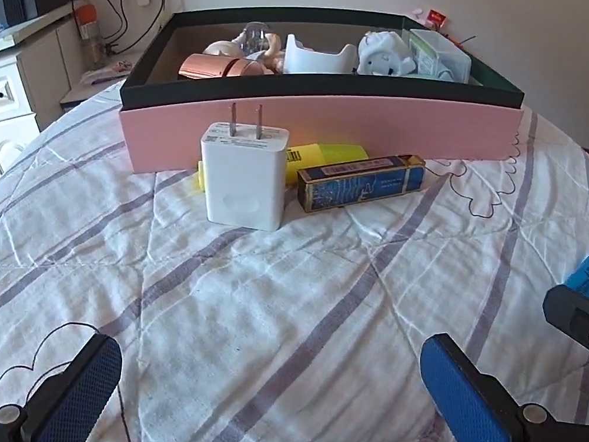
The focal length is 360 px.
how wide would u say the white charger is
a) 0.9 inches b) 1.6 inches c) 2.9 inches d) 0.5 inches
b
Estimate depth: the small blue box.
a) 16.6 inches b) 7.8 inches c) 11.4 inches
b
Between the yellow highlighter and the white charger, which is at greater depth?
a) the yellow highlighter b) the white charger
a
Can you tell how far the round bed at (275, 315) is from the camera?
a) 3.2 inches b) 5.8 inches c) 1.7 inches
b
